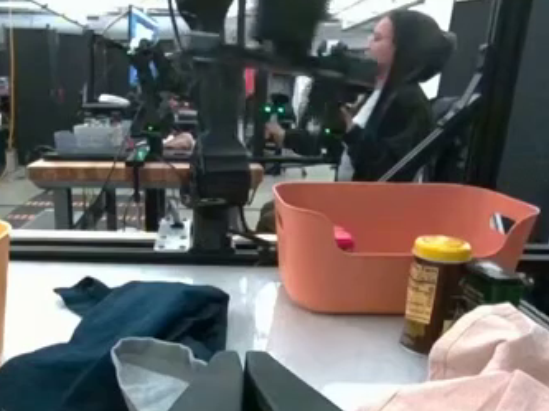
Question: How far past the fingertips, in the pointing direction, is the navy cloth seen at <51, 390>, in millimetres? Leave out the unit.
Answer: 265

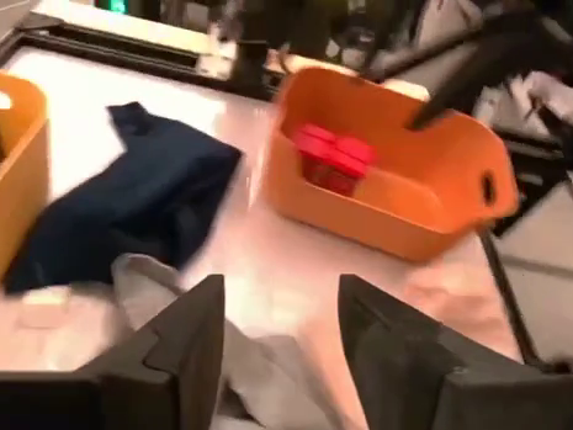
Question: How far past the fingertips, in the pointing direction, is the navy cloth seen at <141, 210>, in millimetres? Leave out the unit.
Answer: 308

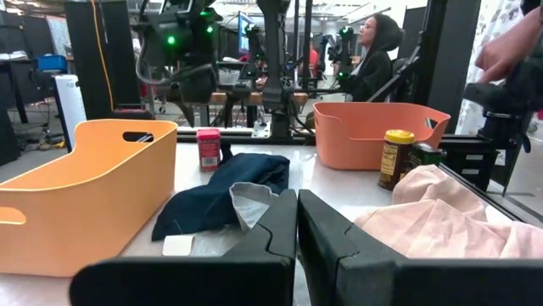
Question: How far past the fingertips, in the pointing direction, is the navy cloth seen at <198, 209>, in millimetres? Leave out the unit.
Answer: 265

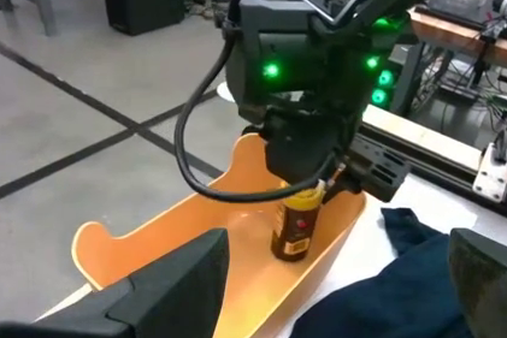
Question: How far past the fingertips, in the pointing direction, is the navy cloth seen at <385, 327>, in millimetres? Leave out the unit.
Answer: 248

